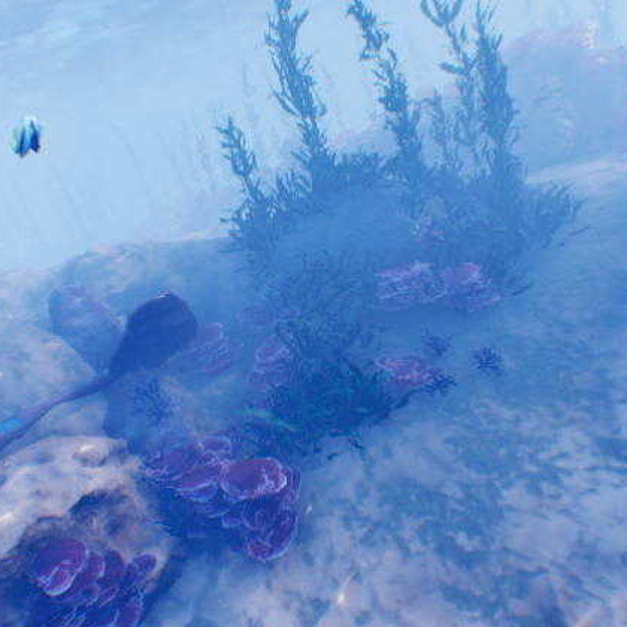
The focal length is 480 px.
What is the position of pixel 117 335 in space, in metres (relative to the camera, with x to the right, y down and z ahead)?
(-4.07, 0.44, 9.69)

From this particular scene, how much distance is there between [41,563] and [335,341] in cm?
602

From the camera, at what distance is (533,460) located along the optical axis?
278 inches

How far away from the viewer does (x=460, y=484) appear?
23.8 ft

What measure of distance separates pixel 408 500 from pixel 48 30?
29756mm

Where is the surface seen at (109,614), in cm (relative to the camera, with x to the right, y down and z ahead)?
(-263, 386, 614)

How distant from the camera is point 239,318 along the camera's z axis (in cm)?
1133

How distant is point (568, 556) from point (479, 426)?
215 cm

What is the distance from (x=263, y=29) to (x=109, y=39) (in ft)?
56.7

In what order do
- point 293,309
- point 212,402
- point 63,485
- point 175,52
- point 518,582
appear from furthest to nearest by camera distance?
point 175,52 > point 293,309 > point 212,402 > point 63,485 > point 518,582

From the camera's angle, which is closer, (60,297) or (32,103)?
(60,297)

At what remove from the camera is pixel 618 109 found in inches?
654

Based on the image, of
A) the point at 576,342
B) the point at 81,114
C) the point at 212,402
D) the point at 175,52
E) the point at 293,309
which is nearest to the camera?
the point at 576,342

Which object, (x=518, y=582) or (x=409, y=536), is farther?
(x=409, y=536)

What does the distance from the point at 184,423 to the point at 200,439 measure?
0.43 m

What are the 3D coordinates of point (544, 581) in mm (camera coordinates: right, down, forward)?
(2720, 3172, 5933)

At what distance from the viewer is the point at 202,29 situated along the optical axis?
35289 mm

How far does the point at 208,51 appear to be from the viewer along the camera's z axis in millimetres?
43967

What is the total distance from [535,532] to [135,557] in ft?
17.9

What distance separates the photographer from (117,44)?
31560mm

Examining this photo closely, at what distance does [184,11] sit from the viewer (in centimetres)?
2954

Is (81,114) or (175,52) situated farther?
(81,114)

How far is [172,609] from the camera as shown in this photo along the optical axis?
6.76m
